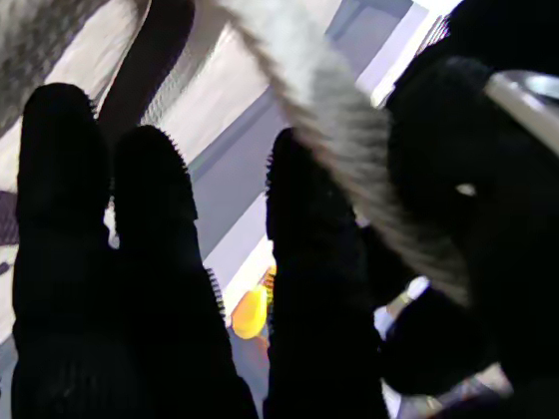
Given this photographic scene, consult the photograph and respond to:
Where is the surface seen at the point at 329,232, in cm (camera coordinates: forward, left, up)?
(12.4, -1.0, -0.5)

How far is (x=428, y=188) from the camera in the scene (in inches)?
3.23

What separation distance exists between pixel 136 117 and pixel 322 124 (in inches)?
9.81

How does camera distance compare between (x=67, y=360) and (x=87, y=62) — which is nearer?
(x=67, y=360)

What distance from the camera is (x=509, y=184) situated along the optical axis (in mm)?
73

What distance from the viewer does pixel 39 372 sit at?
3.28 inches

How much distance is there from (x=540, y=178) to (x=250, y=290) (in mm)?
446

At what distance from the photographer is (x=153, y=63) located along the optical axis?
0.318 meters

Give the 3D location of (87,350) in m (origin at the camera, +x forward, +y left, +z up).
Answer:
(0.087, 0.031, -0.023)

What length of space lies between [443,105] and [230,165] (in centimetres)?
56.4

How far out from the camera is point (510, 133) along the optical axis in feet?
0.256

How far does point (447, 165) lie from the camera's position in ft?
0.259

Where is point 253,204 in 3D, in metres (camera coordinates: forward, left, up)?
(0.593, 0.031, 0.007)

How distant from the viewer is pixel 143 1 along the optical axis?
0.982ft

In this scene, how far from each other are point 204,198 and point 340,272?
477 mm

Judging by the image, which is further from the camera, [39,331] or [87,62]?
[87,62]

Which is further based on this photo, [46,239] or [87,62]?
[87,62]

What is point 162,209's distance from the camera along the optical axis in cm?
11.0

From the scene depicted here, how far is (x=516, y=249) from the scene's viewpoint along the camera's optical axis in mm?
70
